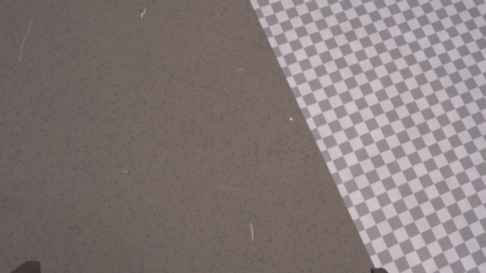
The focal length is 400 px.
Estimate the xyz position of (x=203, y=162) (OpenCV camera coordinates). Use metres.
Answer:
(-0.022, 0.015, 0.223)

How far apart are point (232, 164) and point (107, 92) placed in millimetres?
84

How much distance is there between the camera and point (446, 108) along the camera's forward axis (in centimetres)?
105.5

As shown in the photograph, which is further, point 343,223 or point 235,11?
point 235,11

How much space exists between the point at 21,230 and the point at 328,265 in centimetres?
16.4

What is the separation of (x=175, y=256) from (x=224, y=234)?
0.028 meters

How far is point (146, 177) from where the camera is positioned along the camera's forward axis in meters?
0.220

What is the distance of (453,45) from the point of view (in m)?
1.101

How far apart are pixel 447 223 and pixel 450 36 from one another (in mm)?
518

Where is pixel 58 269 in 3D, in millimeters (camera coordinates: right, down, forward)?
(-95, 68, 206)

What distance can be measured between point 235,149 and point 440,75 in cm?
102.1

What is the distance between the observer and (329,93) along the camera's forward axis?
3.429 ft

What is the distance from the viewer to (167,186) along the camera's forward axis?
21.9 cm

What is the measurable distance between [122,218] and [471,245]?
3.305 ft

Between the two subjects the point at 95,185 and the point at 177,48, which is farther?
the point at 177,48

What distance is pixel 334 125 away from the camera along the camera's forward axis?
1.024 metres

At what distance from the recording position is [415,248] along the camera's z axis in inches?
37.88

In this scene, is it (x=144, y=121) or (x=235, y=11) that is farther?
(x=235, y=11)

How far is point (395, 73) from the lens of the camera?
42.13 inches

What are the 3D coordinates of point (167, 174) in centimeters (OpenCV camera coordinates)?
(-4.2, 2.1, 22.1)

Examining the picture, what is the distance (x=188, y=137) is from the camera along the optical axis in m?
0.226
